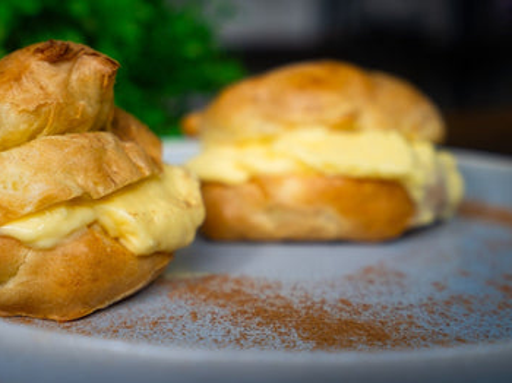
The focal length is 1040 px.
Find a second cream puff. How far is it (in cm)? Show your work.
Location: (321, 157)
Opposite edges: (192, 160), (452, 160)
Size in the image = 452 − 192 = 260 px
Real size ≈ 7.8 cm
Distance = focal length × real size ÷ size in the image = 1040 × 7.8 ÷ 260 = 31.2 cm
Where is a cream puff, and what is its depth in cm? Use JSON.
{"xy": [40, 193], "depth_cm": 22.3}
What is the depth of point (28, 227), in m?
0.225
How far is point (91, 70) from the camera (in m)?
0.233
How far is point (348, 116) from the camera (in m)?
0.308
